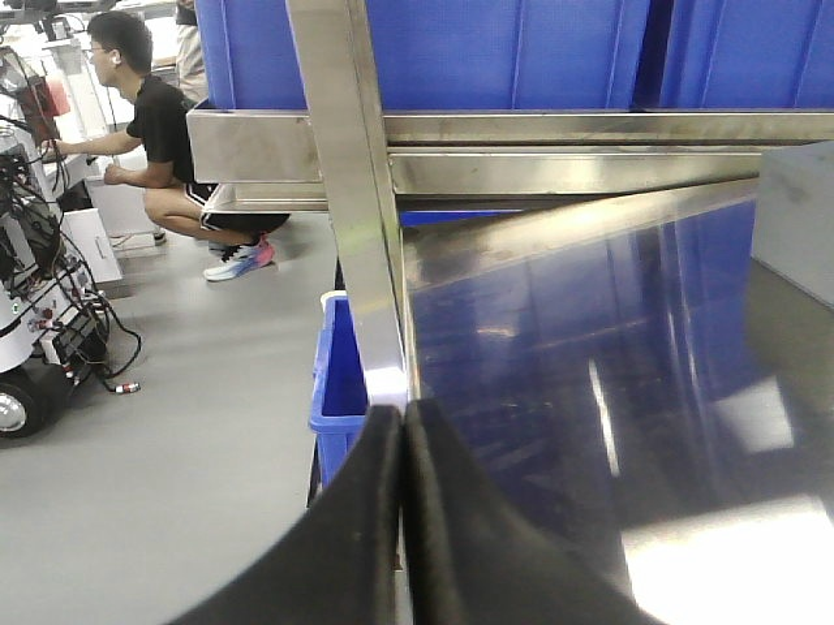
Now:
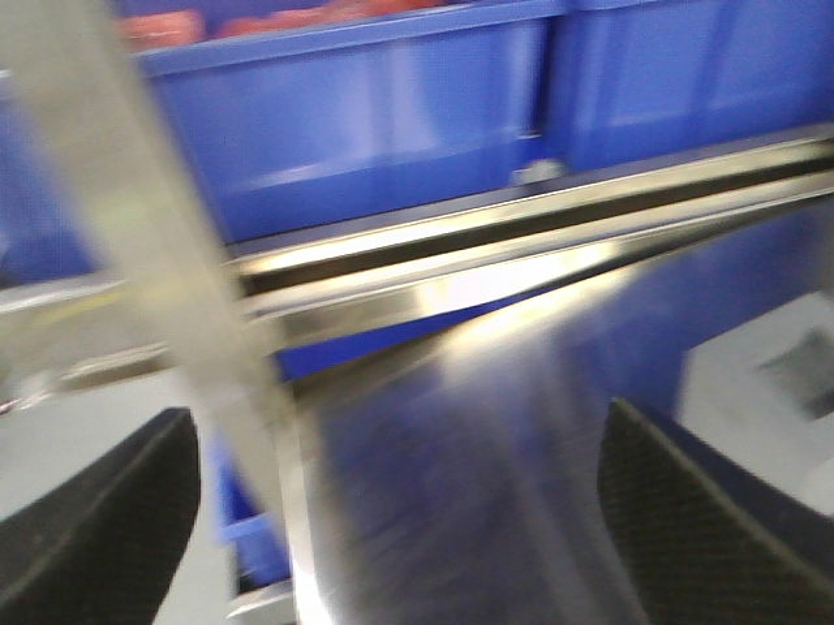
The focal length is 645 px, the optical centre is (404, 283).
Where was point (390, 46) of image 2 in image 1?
out of view
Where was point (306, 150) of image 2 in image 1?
[457, 50]
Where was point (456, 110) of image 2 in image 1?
[584, 37]
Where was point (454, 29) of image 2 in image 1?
out of view
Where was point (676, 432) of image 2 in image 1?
on the gripper
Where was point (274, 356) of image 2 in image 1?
[399, 202]
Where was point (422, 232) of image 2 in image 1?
[540, 123]
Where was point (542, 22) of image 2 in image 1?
out of view
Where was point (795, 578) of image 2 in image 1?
on the gripper
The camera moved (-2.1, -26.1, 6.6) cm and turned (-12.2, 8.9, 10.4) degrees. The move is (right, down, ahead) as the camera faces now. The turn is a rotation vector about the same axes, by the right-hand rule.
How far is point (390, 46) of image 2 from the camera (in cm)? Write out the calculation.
Same point in image 1: out of view, so can't triangulate
Depth ≈ 48.5 cm
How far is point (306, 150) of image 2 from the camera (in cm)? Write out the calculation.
Same point in image 1: (457, 50)
Lens distortion: small
Without the rotation = (457, 50) rotated by (12.2, -8.9, -10.4) degrees = (296, -119)
Parallax in y = -119 - 150 = -269 px
Pixels from centre = -119 - 283 = -402 px
Depth = (focal length × move down - pixels from centre × move ahead) / parallax = (645 × (-26.1) - (-402) × 6.6) / (-269) = (-16834.5 - (-2653.2)) / (-269) = -14181.3 / (-269) = 52.7 cm
